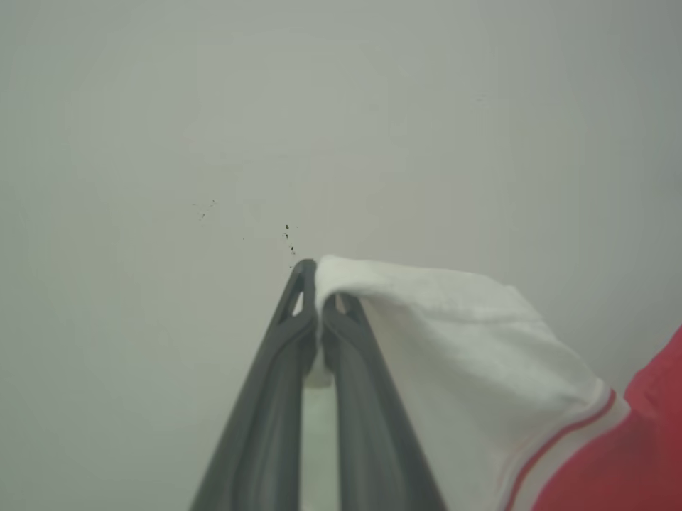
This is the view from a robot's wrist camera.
What's the z-distance of the plain pale wall @ (92,143) from the camera? Give it in inches. Return JSON. Answer: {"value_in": 14.0}
Does the spot at pixel (437,231) lie beyond 30 inches of the camera? Return JSON. Answer: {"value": false}
Where along the depth axis is the spot at pixel (143,119), counting from the camera? Give it in inches. Return JSON. Answer: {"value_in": 14.3}
